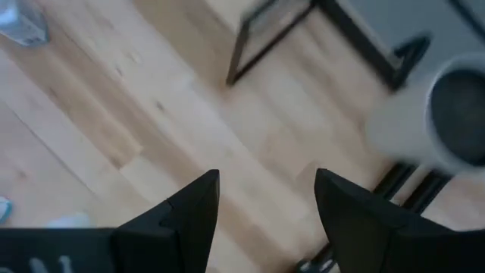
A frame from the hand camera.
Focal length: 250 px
Is the bottle at pixel <23, 20> to your left, gripper-wise?

yes

Teleop question: on the wrist feed, do I drive up or down to aim at the bottle at pixel <23, 20>?

up

Would a 30 cm advance of the TCP along its approach vector fall short of the bottle at pixel <23, 20>?

no

